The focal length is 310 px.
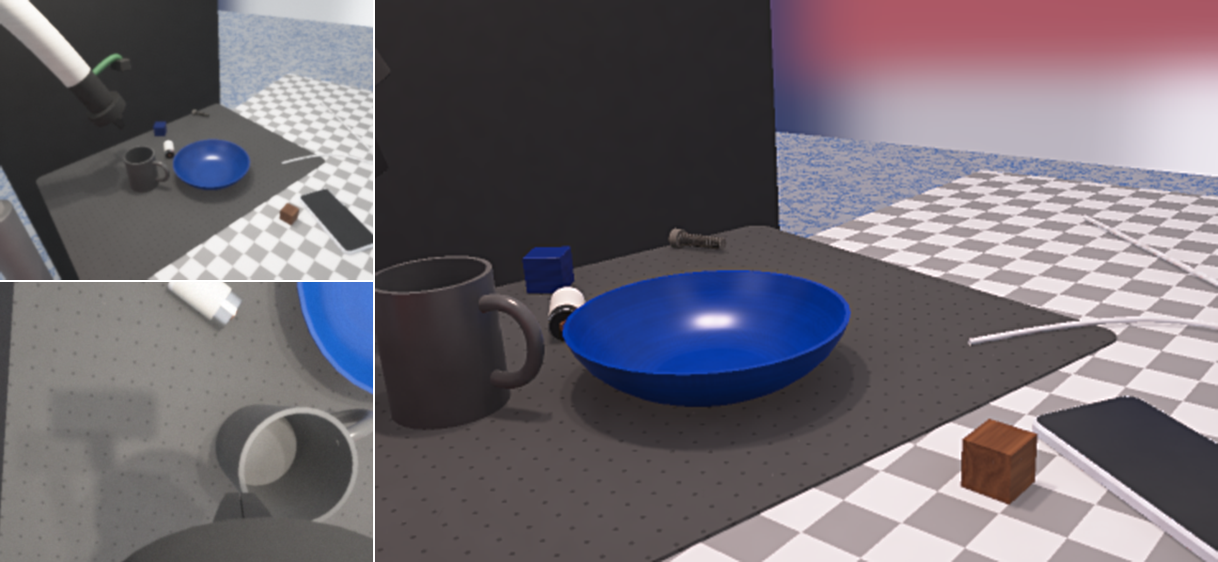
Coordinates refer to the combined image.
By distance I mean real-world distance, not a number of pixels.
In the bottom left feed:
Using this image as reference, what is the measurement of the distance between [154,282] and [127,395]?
8.8cm

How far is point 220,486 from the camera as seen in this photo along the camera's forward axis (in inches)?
10.35

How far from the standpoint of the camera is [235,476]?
186 mm

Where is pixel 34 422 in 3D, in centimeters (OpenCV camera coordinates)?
(-11.8, 0.1, 24.9)

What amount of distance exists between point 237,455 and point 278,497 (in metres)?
0.069

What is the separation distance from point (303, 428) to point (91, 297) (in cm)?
18.8

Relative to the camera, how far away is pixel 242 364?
0.841ft

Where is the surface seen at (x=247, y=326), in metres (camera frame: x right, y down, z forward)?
(0.049, -0.076, 0.254)

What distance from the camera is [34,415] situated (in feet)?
0.817

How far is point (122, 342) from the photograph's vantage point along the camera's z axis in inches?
9.81

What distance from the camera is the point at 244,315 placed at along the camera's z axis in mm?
254

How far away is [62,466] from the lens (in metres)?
0.253

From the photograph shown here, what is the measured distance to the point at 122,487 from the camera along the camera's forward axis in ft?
0.845
